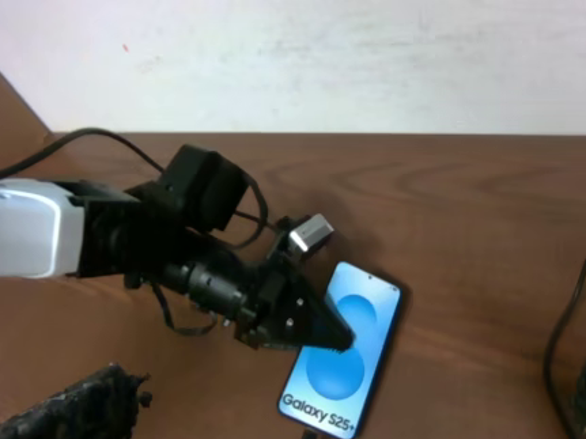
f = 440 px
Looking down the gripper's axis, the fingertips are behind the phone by 24.0 cm.
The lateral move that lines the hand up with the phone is 1.4 cm left.
